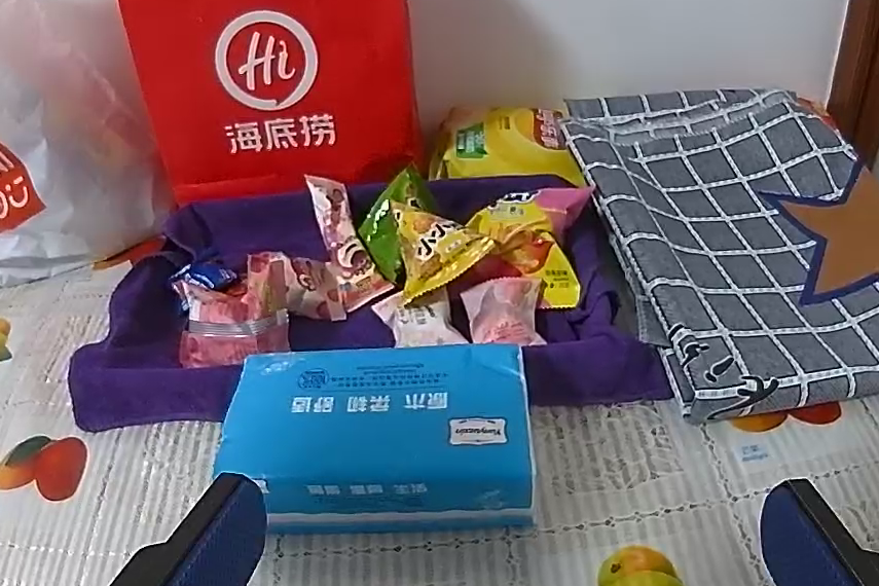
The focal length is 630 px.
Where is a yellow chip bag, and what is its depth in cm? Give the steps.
Location: (441, 249)
Endpoints: (402, 252), (493, 240)
Apparent size = sqrt((493 - 402)**2 + (252 - 240)**2) = 92 px
True size ~ 6.1 cm
Depth = focal length * true size / apparent size = 630 * 6.1 / 92 = 41.8 cm
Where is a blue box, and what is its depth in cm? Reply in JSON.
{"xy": [350, 439], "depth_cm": 28.5}
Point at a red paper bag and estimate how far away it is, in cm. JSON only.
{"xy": [264, 16], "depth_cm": 40.7}
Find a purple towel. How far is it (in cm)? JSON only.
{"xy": [127, 378], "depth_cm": 34.1}
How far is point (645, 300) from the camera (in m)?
0.409
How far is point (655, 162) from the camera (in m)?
0.526
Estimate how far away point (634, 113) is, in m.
0.551
